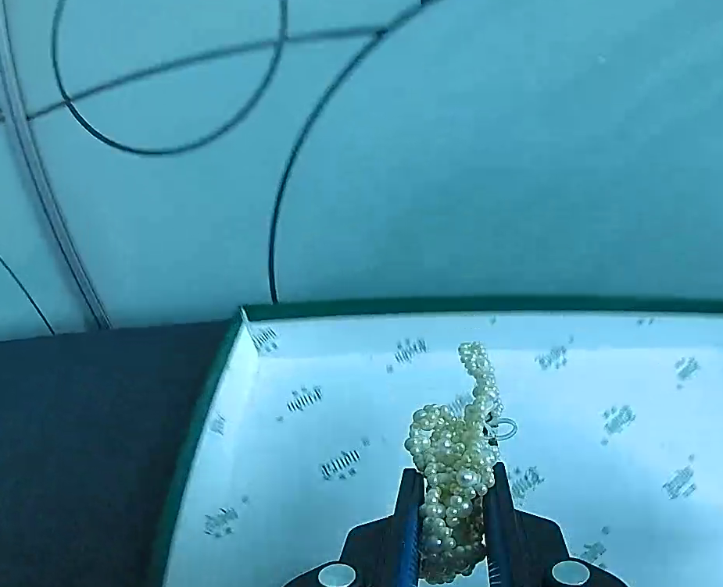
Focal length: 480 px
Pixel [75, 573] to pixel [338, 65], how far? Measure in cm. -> 27.7
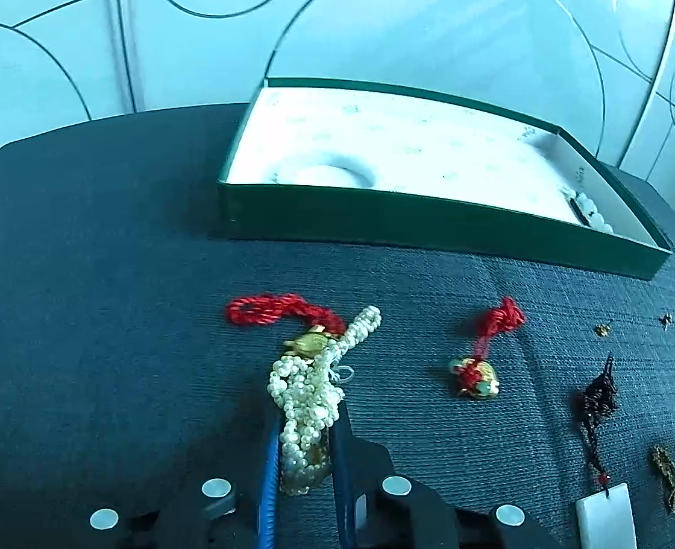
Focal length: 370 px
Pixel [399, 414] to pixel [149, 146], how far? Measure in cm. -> 28.9
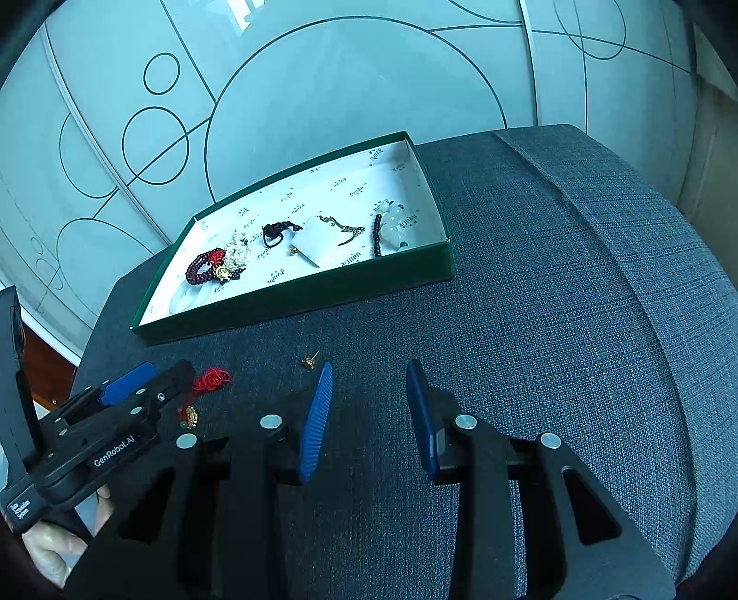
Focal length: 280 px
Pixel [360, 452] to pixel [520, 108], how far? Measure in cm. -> 48.5
